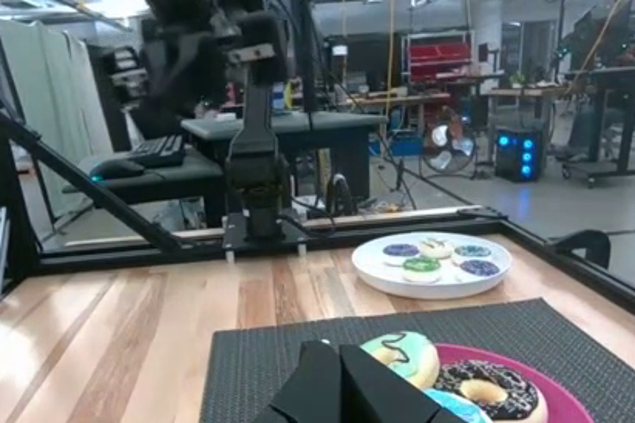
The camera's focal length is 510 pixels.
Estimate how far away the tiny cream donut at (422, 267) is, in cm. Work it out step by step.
Real size ~ 4.5 cm
Opposite edges: (402, 270), (441, 270)
Size in the image = 441 - 402 = 39 px
Depth = focal length * real size / size in the image = 510 * 4.5 / 39 = 58.8 cm
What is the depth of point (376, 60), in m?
3.468
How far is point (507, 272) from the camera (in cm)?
62.1
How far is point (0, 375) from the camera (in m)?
0.479
